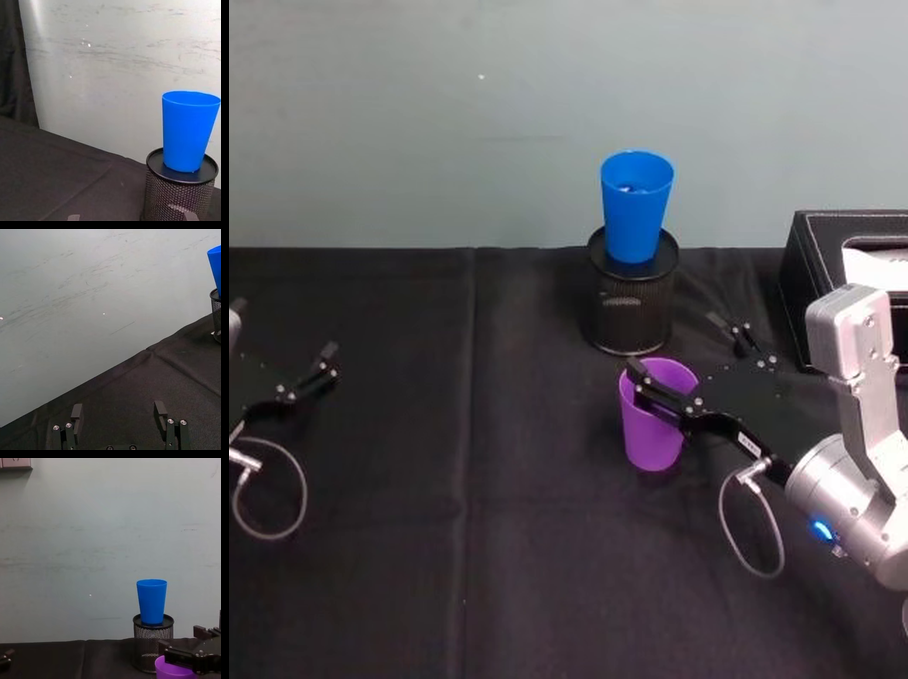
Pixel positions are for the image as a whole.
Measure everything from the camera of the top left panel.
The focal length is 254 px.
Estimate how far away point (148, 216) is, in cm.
31.7
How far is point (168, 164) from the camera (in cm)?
29.6
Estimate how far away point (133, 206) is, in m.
0.379
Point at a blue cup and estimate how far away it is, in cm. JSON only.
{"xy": [187, 130], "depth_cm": 26.2}
